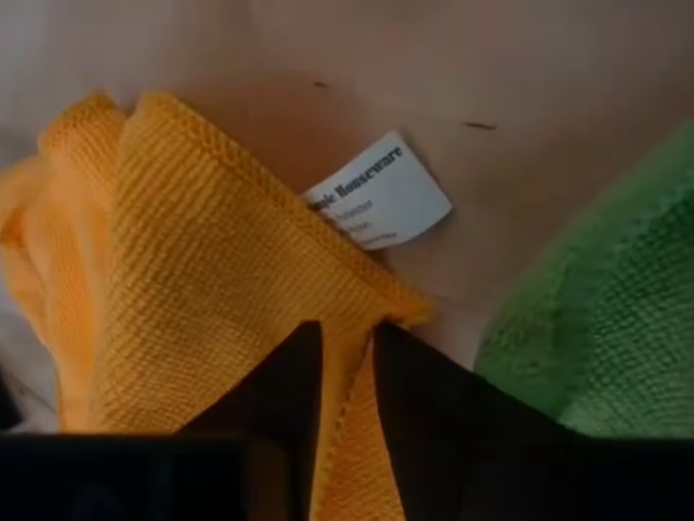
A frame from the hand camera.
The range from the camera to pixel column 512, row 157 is 85 mm.
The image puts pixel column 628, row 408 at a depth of 84 mm.
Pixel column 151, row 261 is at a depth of 114 mm.
